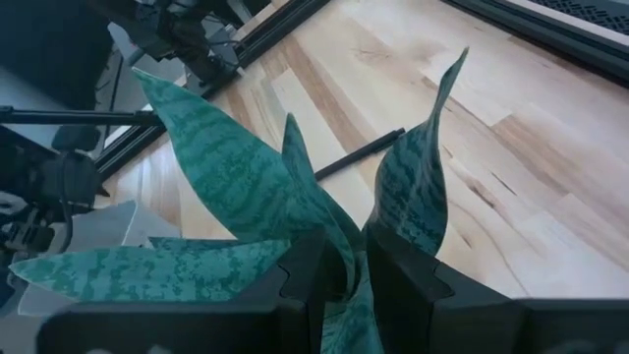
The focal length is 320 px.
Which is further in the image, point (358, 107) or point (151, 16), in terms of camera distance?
point (151, 16)

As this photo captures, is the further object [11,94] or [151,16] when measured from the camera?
[11,94]

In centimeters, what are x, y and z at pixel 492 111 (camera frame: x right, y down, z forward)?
(17.9, -6.8, 32.0)

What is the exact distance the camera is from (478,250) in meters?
0.262

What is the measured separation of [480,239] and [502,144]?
97 millimetres

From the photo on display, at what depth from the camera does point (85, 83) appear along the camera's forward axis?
144.01 inches

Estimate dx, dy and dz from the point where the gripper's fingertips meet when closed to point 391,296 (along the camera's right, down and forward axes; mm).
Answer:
(10, 13, -23)

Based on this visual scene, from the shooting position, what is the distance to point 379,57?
1.478ft

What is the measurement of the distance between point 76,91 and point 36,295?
4.077 metres

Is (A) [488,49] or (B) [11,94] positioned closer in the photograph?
(A) [488,49]

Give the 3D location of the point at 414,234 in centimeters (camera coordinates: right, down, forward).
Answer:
(3.4, 1.9, 11.1)

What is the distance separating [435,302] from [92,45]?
482.5cm

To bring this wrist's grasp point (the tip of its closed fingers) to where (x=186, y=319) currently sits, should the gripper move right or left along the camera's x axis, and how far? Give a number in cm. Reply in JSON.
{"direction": "left", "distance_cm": 2.5}

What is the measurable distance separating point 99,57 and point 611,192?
488.5 centimetres

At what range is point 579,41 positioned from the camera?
0.298 metres

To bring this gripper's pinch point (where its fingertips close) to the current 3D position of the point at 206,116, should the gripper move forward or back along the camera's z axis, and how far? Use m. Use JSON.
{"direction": "forward", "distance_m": 0.047}

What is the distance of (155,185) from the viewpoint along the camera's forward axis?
1.885 ft

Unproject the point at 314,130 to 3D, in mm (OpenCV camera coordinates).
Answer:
(-2, -67, 438)

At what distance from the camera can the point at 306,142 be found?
436 mm

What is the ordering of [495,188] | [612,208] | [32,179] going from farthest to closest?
[32,179]
[495,188]
[612,208]

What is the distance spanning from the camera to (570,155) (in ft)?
0.865

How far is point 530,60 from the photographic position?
1.077ft

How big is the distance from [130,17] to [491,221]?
1.908ft

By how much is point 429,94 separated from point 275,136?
222mm

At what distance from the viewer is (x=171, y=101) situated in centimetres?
15.2

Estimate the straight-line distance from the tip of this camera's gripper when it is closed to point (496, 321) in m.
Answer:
0.067

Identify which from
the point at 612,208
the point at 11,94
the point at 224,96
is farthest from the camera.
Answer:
the point at 11,94
